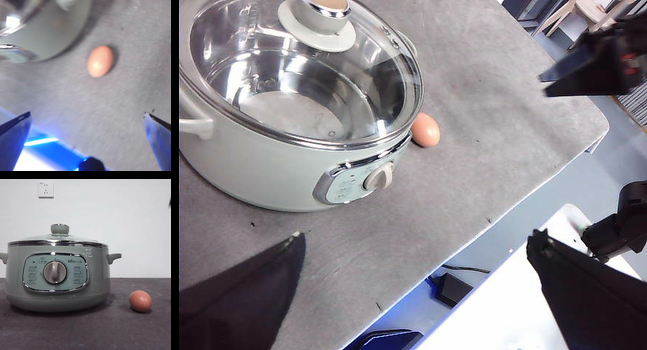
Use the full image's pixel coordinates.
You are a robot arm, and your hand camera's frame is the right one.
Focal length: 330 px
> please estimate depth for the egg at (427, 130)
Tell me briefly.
It's 20.3 inches away.
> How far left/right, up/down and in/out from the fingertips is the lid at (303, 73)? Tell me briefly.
Go 5.9 inches left, 1.8 inches up and 13.5 inches forward.
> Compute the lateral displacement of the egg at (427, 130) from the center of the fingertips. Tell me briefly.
It's 0.5 inches right.
